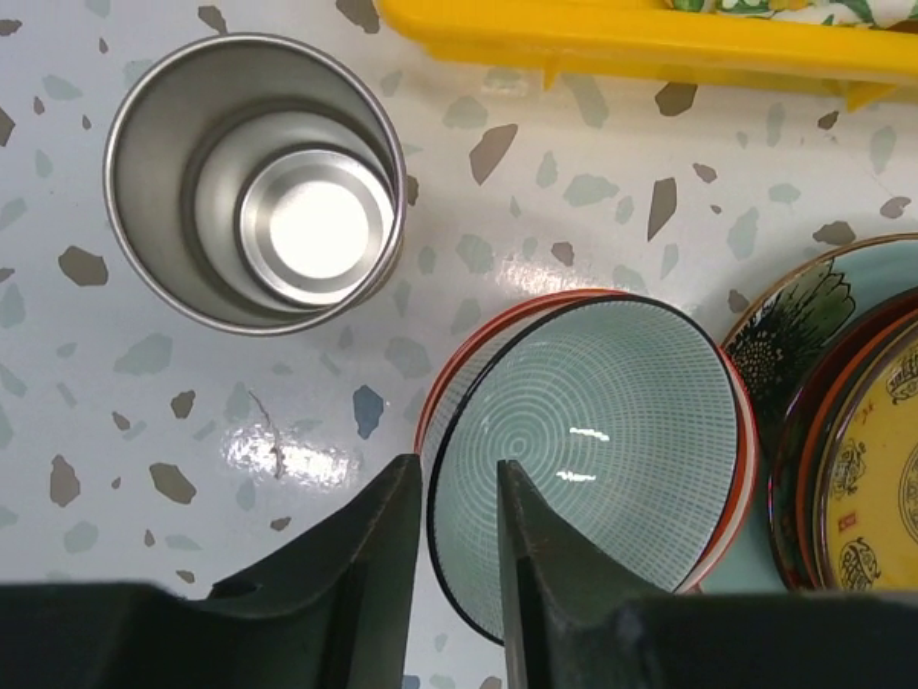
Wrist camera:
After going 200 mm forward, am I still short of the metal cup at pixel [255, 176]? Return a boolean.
False

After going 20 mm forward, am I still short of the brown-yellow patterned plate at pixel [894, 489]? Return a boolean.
True

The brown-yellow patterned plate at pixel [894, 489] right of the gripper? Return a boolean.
True

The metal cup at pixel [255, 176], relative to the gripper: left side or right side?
Left.

